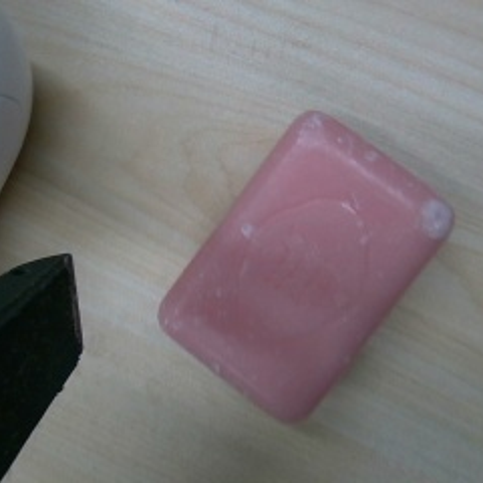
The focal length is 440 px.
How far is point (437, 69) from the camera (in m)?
0.143
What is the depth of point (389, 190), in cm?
11.4
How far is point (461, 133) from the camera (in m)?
0.143
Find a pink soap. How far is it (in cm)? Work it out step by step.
Location: (308, 264)
Edges: (221, 374), (387, 157)
Apparent size = sqrt((387 - 221)^2 + (374 - 157)^2) = 273 px
True size: about 7.5 cm
Distance from the camera = focal length * true size / apparent size = 440 * 7.5 / 273 = 12.1 cm
